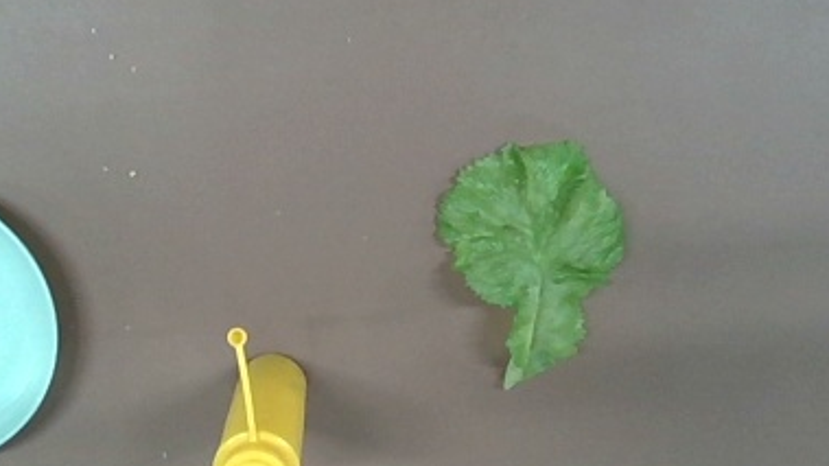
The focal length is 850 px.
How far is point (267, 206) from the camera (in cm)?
57.4
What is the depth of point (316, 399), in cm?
60.2
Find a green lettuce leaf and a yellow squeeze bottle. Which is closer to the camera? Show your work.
Green lettuce leaf: pixel (530, 226), depth ≈ 56.7 cm
Yellow squeeze bottle: pixel (263, 434), depth ≈ 46.2 cm
Compare the depths: 46.2 < 56.7
Answer: yellow squeeze bottle
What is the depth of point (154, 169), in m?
0.57
